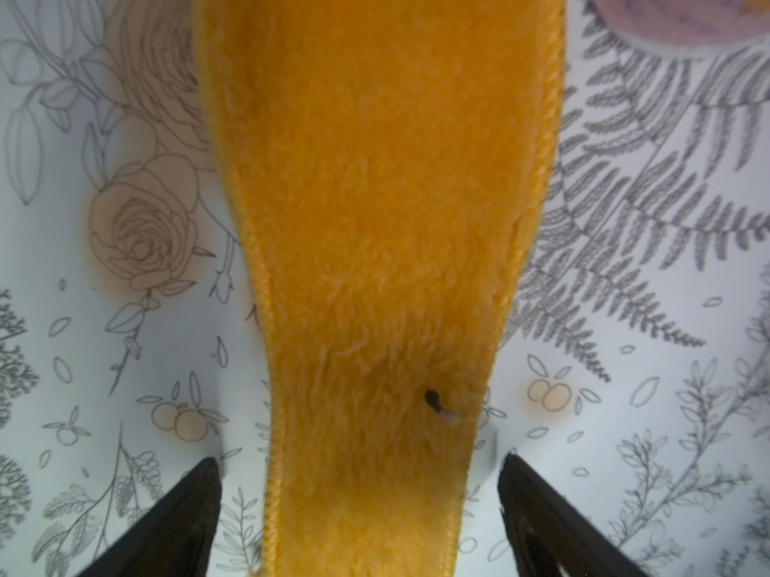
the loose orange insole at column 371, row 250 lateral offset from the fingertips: Right: 3mm.
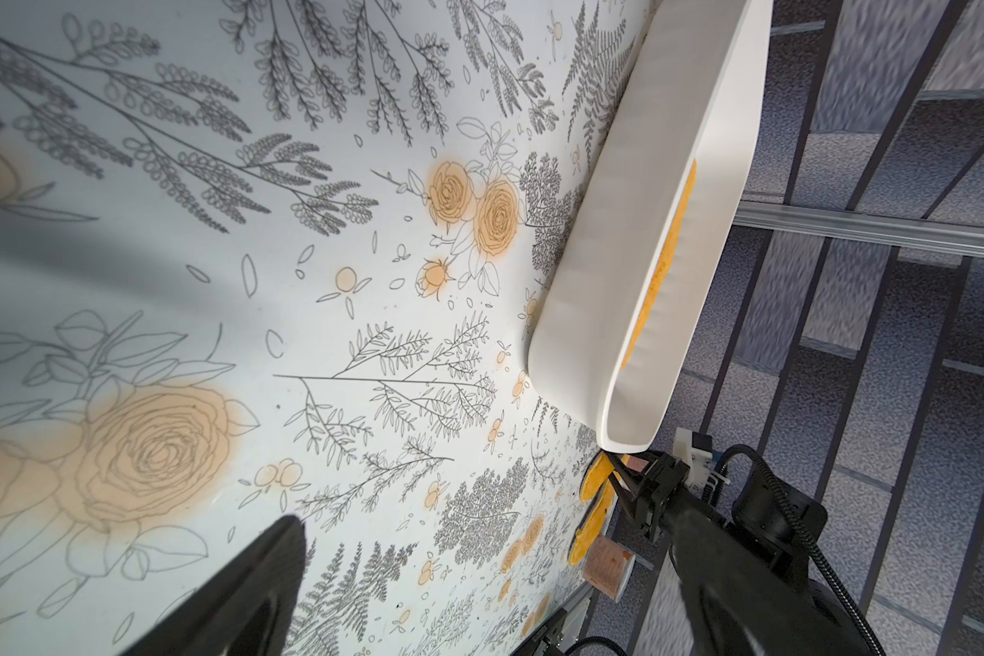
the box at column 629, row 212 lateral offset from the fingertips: Right: 94mm.
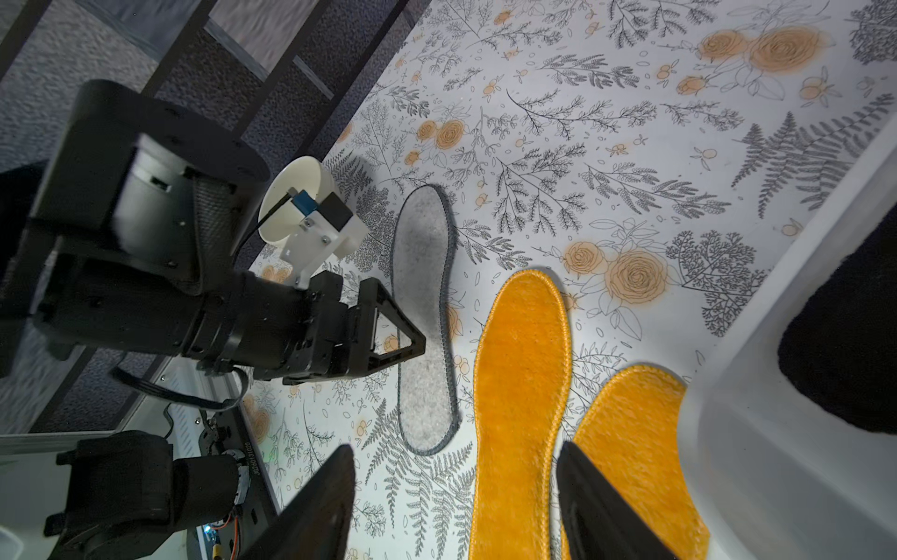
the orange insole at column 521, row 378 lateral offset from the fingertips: Right: 52mm.
